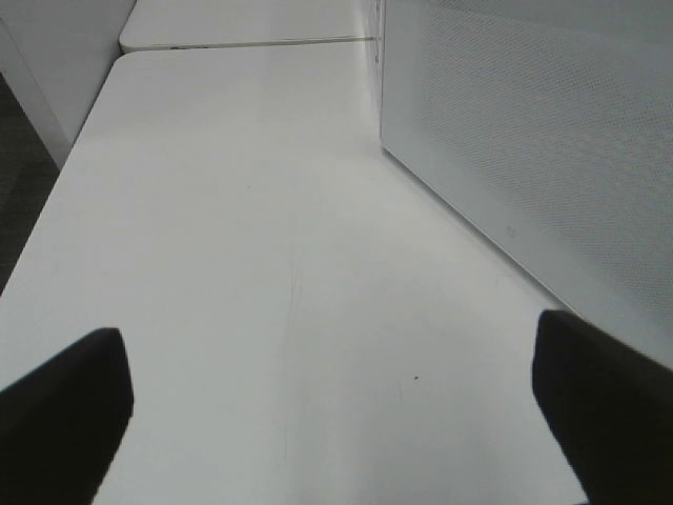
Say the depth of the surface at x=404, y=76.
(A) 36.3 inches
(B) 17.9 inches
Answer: B
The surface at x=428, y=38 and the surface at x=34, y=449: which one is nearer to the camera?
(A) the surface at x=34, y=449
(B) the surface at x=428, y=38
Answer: A
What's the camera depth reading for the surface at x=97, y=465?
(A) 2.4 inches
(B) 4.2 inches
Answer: B
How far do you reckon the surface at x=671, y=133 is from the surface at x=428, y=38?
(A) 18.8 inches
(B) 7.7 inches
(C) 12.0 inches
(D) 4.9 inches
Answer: B
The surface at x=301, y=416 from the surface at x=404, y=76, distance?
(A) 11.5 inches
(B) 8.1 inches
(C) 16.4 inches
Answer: A
